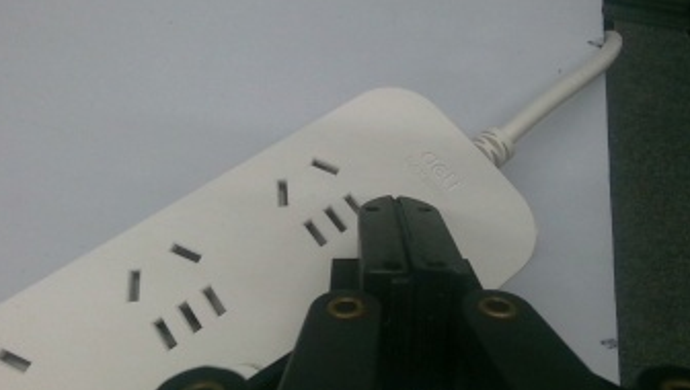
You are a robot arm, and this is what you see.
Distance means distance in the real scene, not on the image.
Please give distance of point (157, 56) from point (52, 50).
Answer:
~41mm
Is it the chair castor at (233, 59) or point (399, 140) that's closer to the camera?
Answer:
no chair castor in view
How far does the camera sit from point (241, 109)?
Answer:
~171mm
